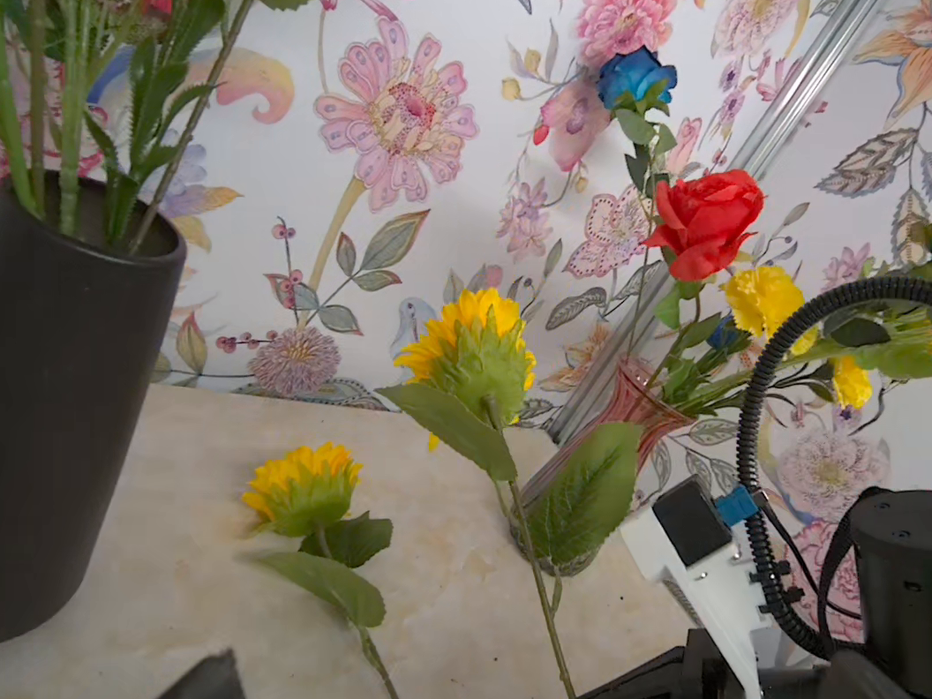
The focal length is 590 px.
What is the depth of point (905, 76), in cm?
73.9
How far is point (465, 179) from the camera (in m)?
0.601
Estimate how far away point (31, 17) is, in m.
0.208
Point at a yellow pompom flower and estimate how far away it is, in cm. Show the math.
Location: (297, 494)
Edges: (288, 455), (321, 526)
Size in the image = √((321 - 288)² + (526 - 455)²) = 78 px
Physical size ≈ 5.9 cm
Depth = focal length · physical size / size in the image = 590 · 5.9 / 78 = 44.6 cm
